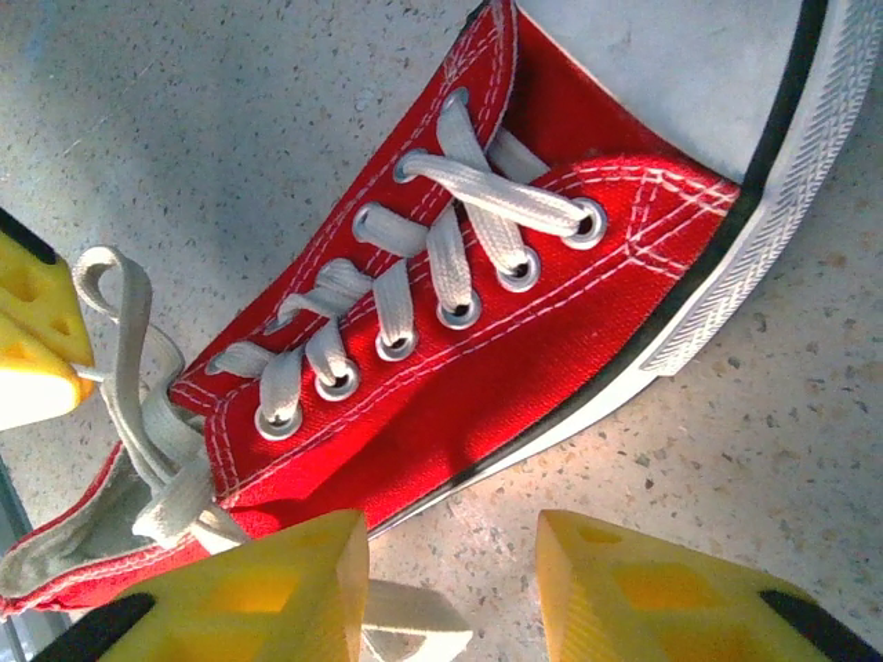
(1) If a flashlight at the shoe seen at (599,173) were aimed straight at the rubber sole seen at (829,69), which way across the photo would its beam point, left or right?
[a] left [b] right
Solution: [b] right
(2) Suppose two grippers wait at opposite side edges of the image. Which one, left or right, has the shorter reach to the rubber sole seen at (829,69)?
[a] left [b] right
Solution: [b] right
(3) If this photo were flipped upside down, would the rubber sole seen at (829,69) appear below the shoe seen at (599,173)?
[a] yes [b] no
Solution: [a] yes
